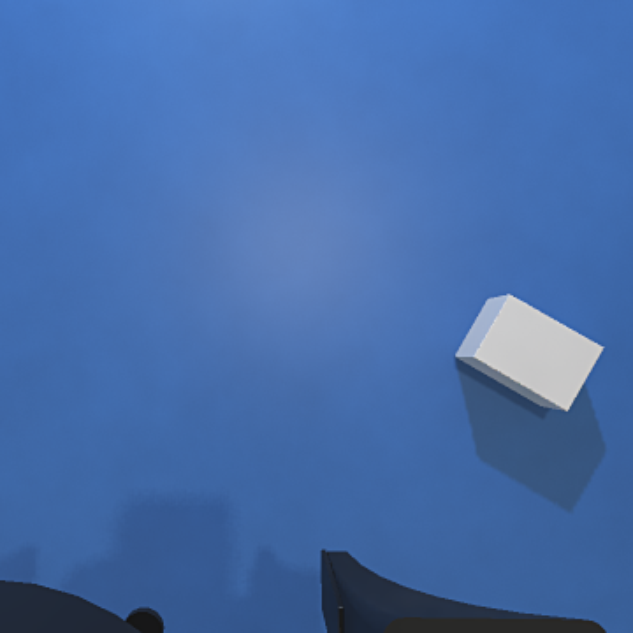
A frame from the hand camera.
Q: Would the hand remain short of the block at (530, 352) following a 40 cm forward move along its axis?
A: No
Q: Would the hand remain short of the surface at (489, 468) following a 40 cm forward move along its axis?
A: No
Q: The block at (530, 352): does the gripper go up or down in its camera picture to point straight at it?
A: up
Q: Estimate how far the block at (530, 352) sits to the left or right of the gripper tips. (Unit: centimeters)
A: right: 16
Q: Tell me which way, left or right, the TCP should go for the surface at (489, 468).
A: right
